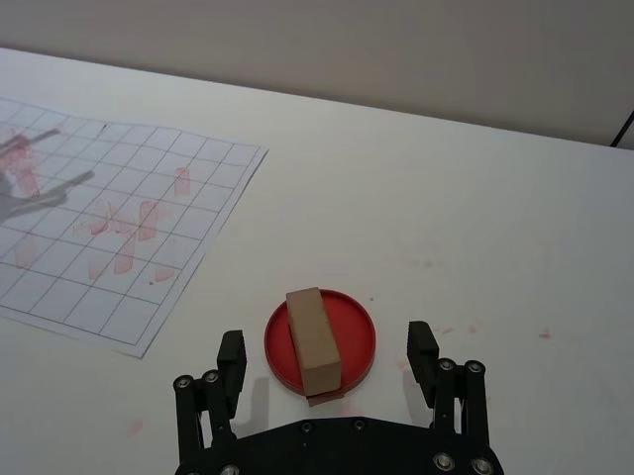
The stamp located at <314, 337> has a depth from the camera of 0.20m.
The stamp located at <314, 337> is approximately 0.02m in width.
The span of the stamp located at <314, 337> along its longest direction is 0.05m.
